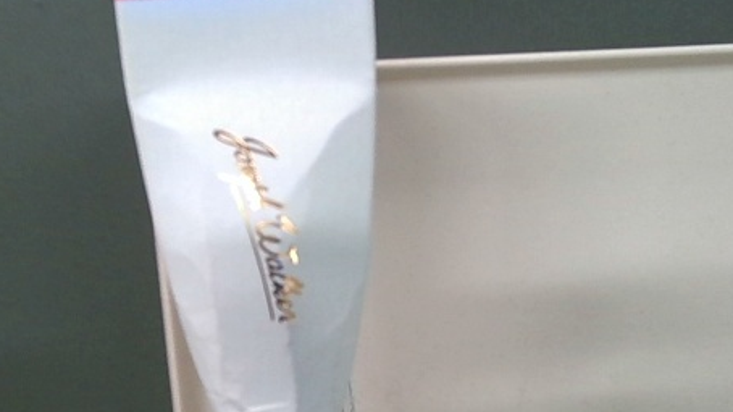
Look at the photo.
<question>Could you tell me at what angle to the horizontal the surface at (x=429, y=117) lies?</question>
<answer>0°</answer>
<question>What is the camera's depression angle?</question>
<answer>82°</answer>
